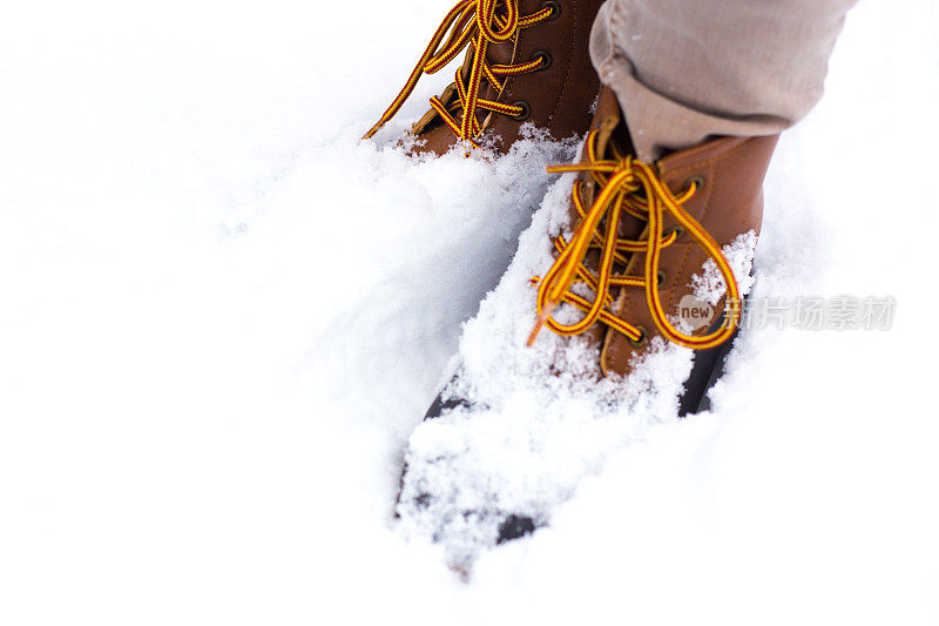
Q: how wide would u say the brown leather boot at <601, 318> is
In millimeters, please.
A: 129 millimeters.
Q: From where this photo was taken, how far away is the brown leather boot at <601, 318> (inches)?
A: 19.3 inches.
